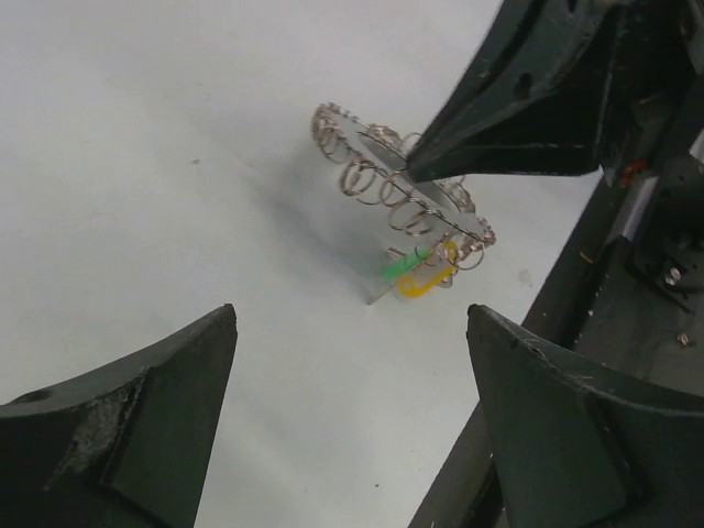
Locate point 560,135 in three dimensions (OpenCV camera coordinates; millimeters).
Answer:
(79, -50, 164)

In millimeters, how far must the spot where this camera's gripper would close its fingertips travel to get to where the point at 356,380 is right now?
122

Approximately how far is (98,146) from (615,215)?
444 mm

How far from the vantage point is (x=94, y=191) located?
0.26 m

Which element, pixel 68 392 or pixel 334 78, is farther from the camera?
pixel 334 78

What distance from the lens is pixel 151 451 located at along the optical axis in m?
0.09

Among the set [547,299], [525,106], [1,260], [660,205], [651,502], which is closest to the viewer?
[651,502]

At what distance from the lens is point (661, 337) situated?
0.34 metres

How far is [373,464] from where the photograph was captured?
0.24 meters

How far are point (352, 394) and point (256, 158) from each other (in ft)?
0.57

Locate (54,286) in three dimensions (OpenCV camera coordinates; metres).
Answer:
(-0.165, 0.010, 0.233)

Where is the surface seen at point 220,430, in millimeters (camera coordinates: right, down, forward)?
(-72, 87, 227)

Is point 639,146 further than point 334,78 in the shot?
No

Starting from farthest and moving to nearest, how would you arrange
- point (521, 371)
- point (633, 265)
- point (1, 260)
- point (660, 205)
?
point (660, 205)
point (633, 265)
point (1, 260)
point (521, 371)

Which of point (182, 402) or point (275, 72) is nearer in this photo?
point (182, 402)

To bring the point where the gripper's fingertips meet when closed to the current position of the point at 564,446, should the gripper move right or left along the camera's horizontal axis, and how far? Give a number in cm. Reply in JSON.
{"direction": "right", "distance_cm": 4.3}

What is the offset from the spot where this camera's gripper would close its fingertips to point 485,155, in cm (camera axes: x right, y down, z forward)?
(5.9, -6.7, 3.8)

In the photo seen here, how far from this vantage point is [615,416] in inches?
2.65

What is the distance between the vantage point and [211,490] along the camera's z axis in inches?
8.46

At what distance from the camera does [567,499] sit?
8.3 cm

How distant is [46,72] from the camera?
0.29m

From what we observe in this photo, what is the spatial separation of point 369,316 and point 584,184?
26.5 cm

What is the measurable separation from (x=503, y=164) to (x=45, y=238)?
0.25 m

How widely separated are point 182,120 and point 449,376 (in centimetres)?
25.5

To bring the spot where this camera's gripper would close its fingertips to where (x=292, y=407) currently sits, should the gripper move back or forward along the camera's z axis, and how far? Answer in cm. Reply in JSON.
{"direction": "forward", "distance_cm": 9.4}

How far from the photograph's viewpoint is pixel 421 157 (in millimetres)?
194
